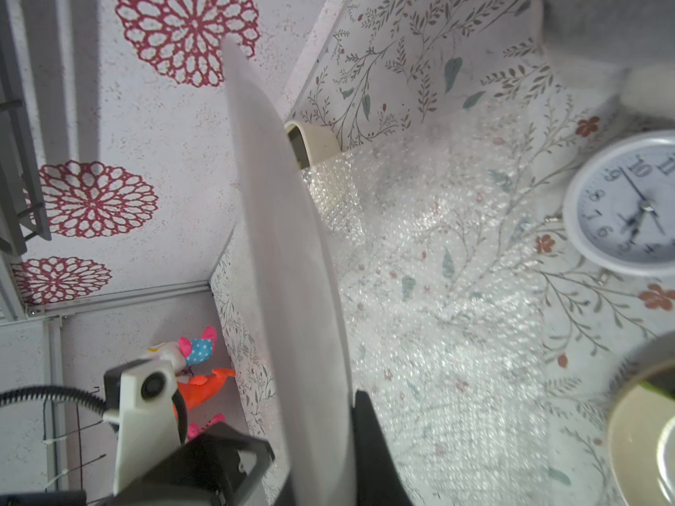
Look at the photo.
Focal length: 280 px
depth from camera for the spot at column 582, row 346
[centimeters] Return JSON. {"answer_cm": 23.2}
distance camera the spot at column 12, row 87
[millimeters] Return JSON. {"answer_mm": 269}
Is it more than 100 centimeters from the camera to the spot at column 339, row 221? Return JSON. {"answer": false}
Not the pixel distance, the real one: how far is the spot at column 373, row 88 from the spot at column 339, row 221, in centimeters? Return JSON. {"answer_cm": 17.4}
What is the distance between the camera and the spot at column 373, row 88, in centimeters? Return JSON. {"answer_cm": 36.8}
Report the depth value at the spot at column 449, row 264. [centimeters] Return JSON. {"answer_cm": 31.1}
